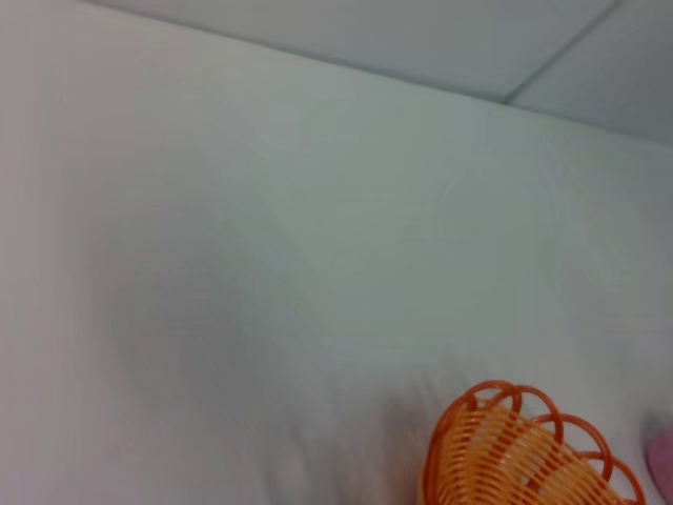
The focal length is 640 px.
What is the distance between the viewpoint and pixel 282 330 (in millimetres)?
285

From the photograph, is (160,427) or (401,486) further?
(401,486)

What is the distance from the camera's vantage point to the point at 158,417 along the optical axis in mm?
233

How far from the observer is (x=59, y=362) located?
8.81 inches

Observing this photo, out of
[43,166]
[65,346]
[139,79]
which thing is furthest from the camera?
[139,79]

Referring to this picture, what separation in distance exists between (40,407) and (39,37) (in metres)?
0.176

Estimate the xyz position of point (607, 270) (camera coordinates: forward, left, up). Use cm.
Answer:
(49.5, -21.3, -1.2)

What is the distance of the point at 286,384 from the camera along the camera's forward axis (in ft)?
0.890

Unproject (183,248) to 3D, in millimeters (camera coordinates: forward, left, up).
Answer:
(278, 63, 3)

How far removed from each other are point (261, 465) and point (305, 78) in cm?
24.6

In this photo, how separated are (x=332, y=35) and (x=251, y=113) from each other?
0.091 meters

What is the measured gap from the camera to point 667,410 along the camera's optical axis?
0.435 meters

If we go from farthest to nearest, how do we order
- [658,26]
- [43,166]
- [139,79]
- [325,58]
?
[658,26] → [325,58] → [139,79] → [43,166]

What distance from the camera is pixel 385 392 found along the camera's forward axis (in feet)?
0.985

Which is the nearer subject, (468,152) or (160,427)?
(160,427)

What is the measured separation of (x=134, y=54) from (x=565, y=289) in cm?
31.2

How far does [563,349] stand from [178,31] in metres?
0.296

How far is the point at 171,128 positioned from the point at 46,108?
0.187ft

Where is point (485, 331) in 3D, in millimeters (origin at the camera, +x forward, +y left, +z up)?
(367, -89, -44)

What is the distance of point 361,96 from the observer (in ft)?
1.400

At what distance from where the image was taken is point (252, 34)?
384mm

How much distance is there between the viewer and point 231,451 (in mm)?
242

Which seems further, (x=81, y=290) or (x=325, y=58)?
(x=325, y=58)
